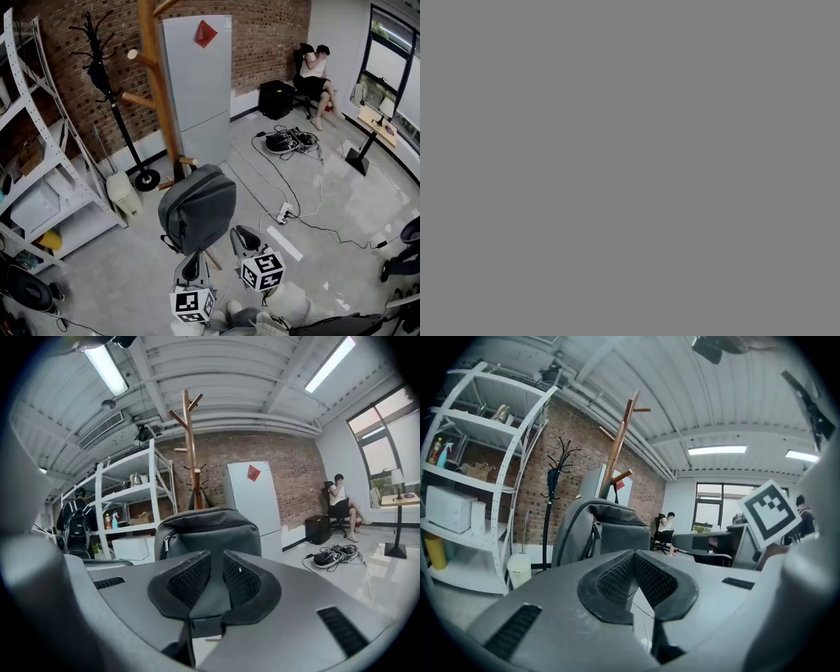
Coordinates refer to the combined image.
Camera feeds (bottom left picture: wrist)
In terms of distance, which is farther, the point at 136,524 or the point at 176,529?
the point at 136,524

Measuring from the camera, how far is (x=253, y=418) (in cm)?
141.1

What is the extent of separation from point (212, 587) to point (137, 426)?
6.842 ft

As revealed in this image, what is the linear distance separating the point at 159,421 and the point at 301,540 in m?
3.46

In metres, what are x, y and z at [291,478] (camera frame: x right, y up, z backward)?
(1.578, 0.500, -1.676)

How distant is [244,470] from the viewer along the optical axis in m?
1.01

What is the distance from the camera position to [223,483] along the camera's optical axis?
148.2 centimetres

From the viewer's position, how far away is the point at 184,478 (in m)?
1.60

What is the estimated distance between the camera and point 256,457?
1.66 meters

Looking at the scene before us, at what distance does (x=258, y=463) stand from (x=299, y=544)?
6.264ft

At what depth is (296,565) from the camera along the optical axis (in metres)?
1.06

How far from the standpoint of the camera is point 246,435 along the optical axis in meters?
1.69

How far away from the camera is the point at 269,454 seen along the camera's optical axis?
1679mm

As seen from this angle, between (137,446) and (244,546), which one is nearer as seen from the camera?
(244,546)

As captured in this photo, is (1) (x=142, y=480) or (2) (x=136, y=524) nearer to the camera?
(2) (x=136, y=524)

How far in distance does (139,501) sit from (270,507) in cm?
198.5

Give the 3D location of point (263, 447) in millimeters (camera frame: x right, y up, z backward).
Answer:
(980, 1108, -1683)
